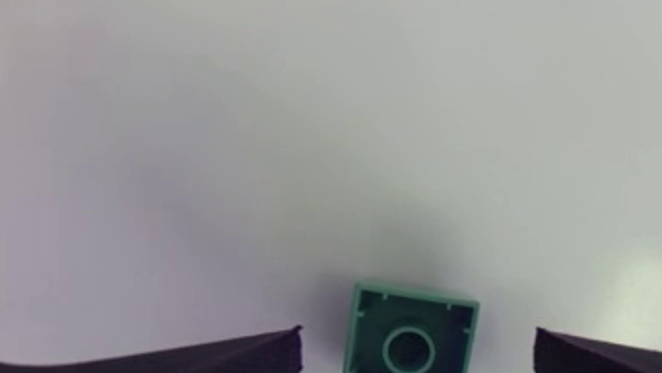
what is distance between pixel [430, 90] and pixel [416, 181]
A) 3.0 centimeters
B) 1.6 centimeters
A) 3.0 centimeters
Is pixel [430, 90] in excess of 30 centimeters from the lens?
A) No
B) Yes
A) No
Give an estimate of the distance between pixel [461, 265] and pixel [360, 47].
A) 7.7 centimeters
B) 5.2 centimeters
A) 7.7 centimeters
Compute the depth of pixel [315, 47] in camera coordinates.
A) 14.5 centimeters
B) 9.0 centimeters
A) 14.5 centimeters
